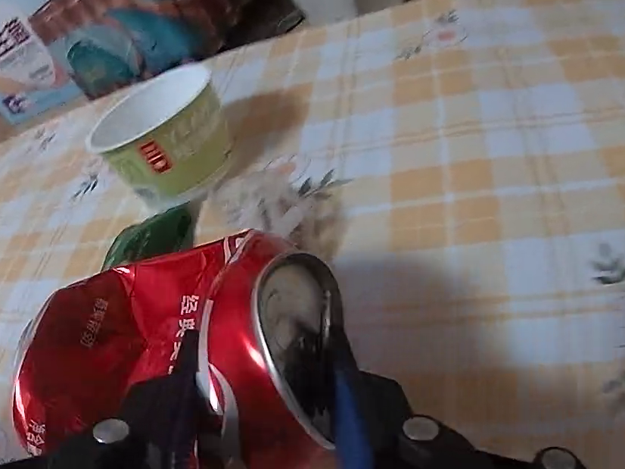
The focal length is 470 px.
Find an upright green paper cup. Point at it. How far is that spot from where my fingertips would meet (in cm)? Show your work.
Where the fingertips would meet: pixel (267, 357), depth ≈ 12.9 cm
Upright green paper cup: pixel (172, 149), depth ≈ 24.3 cm
Ahead = object depth - fingertip depth = 24.3 - 12.9 = 11.4 cm
Right of the fingertips ≈ -5.0 cm
Down from the fingertips ≈ -7.8 cm
Distance = sqrt(ahead^2 + right^2 + down^2) = sqrt(11.4^2 + (-5.0)^2 + (-7.8)^2) = 14.7 cm
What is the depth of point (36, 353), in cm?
12.5
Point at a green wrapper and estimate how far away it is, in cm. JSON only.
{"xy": [157, 232], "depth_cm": 24.6}
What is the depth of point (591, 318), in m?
0.135
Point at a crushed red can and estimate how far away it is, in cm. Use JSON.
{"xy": [112, 335], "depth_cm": 14.2}
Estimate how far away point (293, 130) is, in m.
0.281
